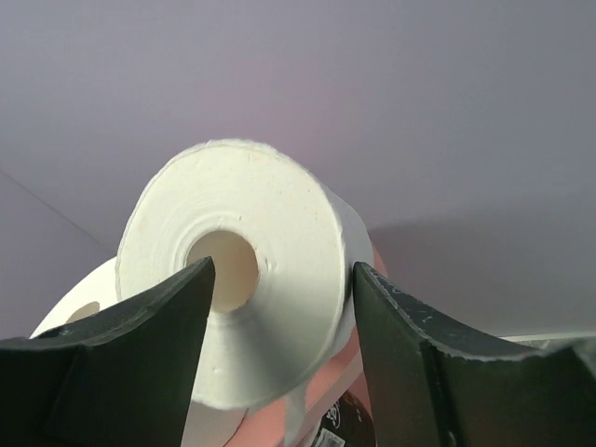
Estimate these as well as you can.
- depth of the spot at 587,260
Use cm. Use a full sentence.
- In this image, the depth of the spot at 587,260 is roughly 38.3 cm.
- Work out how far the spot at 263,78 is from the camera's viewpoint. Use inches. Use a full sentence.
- The camera is separated from the spot at 263,78 by 12.3 in.
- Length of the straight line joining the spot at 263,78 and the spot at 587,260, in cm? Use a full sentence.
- The Euclidean distance from the spot at 263,78 to the spot at 587,260 measures 38.2 cm.
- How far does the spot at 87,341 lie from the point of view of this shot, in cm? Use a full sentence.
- Relative to the camera, the spot at 87,341 sits at a depth of 6.9 cm.
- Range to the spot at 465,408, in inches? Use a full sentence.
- In this image, the depth of the spot at 465,408 is roughly 2.2 in.
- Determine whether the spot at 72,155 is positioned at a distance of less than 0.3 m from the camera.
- No
